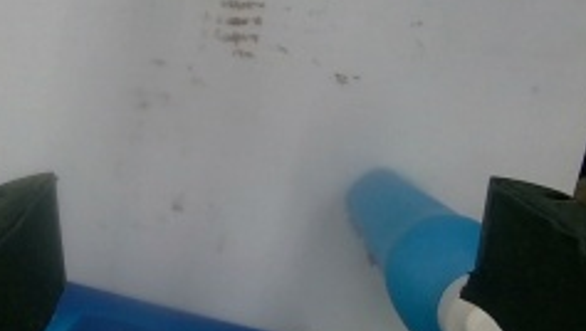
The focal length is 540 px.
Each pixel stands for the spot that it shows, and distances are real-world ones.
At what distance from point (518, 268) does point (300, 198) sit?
0.932 ft

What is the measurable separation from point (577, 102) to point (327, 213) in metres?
0.174

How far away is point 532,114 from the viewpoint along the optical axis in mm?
373

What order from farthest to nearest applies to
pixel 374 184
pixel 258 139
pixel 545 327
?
1. pixel 258 139
2. pixel 374 184
3. pixel 545 327

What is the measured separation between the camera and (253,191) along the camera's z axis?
0.377 m

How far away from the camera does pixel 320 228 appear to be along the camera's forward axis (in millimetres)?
380

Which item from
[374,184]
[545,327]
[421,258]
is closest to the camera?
[545,327]

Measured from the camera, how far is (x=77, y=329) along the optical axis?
0.314m

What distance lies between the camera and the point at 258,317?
385 millimetres

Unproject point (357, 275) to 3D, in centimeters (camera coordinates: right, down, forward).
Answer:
(4.3, 7.7, 38.4)

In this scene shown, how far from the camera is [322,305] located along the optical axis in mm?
386

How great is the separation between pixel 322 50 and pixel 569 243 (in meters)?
0.297

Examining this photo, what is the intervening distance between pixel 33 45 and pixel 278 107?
18.3 centimetres

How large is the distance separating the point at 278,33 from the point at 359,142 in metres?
0.092

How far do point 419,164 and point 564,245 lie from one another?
295 mm

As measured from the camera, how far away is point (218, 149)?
373 millimetres

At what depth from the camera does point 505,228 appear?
0.323 ft

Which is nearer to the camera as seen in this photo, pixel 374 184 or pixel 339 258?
pixel 374 184

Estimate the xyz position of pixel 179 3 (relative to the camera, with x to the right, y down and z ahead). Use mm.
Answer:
(-79, -112, 362)

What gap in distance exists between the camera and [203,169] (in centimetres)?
37.5

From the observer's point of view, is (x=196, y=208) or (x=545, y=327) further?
(x=196, y=208)

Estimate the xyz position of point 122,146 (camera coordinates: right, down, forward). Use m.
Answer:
(-0.123, -0.013, 0.372)
